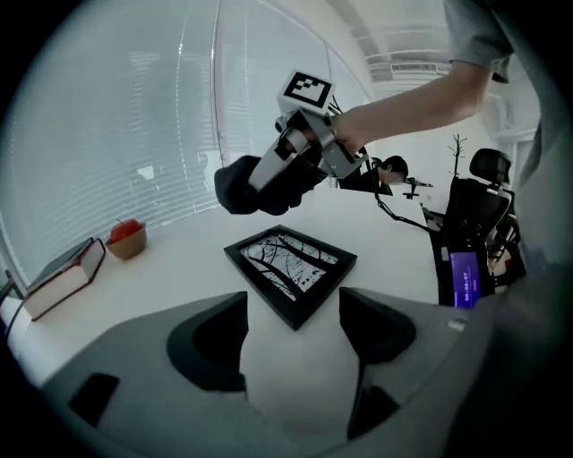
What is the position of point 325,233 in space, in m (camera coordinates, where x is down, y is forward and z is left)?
(0.011, 0.270, -0.074)

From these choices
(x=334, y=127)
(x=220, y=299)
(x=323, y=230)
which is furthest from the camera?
(x=323, y=230)

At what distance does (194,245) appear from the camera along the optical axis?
0.246m

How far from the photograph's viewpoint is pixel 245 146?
55.5 centimetres

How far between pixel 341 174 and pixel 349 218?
0.587 feet

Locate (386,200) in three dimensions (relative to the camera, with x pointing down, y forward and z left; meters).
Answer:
(-0.107, 0.461, -0.382)

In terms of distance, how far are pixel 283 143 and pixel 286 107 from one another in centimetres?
5.6

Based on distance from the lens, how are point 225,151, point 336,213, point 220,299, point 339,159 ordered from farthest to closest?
1. point 225,151
2. point 336,213
3. point 339,159
4. point 220,299

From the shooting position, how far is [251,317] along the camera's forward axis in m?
0.118

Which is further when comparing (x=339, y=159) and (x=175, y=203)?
(x=175, y=203)

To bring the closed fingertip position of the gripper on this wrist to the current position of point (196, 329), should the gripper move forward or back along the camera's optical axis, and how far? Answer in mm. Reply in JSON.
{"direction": "back", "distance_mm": 75}

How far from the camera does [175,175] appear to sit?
15.61 inches

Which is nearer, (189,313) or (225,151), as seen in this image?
(189,313)

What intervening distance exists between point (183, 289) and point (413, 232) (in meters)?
0.437

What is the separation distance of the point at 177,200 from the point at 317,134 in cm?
53.9

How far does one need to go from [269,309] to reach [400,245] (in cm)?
24.3

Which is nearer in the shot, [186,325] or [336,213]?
[186,325]

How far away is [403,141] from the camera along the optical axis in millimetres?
2161

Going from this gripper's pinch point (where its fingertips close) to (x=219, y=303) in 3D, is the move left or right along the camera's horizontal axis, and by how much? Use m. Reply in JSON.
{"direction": "left", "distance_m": 0.044}

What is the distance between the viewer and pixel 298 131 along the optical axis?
5.82 inches

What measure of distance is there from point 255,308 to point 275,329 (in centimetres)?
3.3

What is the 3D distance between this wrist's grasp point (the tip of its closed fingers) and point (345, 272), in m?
0.078

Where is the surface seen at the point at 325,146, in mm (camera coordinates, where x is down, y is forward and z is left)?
(-100, 148, -44)

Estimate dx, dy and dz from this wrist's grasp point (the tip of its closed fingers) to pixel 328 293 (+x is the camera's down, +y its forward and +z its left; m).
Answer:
(0.018, 0.024, -0.034)

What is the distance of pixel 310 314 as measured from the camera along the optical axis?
0.375ft

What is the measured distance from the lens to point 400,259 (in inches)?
6.82

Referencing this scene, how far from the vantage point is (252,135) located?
1.842 ft
